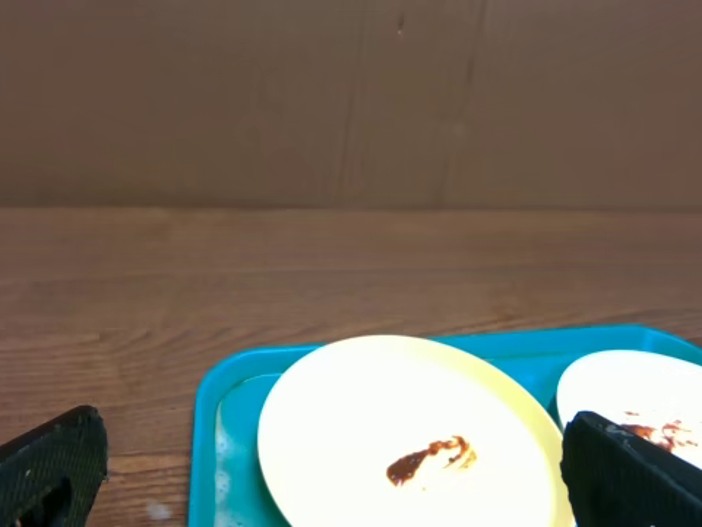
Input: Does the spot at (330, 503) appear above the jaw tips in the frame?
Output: No
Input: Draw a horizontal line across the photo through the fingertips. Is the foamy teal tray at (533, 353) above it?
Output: Yes
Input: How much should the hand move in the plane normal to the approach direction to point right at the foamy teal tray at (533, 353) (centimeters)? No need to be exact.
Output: Right by 16cm and down by 17cm
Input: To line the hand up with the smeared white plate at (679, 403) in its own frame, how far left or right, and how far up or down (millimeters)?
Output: Right by 257mm and down by 175mm
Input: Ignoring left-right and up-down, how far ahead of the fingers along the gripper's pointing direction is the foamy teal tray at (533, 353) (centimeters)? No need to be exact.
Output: 25cm
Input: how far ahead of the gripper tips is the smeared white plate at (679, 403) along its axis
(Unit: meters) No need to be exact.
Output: 0.20m
